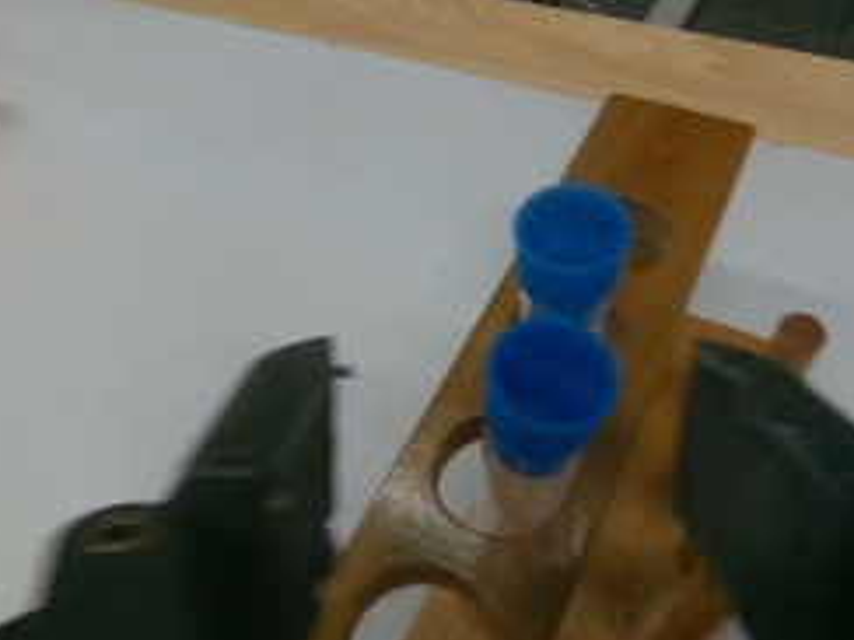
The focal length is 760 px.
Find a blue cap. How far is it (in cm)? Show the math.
Position in the image: (551, 361)
Endpoints: (489, 442), (596, 336)
Size in the image = sqrt((596 - 489)^2 + (442 - 336)^2) = 151 px
Physical size ≈ 1.9 cm
Distance from the camera = focal length * physical size / size in the image = 760 * 1.9 / 151 = 9.6 cm
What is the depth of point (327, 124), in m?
0.322
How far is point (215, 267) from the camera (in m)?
0.277
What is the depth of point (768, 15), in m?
1.433
